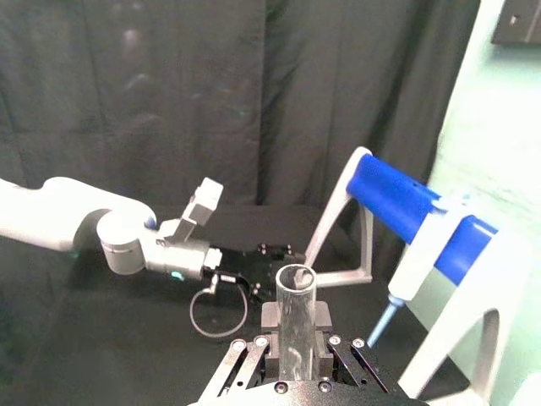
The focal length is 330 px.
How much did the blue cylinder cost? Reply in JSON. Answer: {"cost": null, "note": "can't tell from the photo"}
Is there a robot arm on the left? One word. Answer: Yes
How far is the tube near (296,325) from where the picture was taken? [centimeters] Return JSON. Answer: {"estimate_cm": 15.7}
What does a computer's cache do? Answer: Stores data for faster access
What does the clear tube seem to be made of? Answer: It seems to be made of clear glass or plastic.
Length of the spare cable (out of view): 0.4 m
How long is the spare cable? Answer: The spare cable is 0.4 m long.
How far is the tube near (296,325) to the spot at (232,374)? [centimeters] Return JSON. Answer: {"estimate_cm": 3.6}
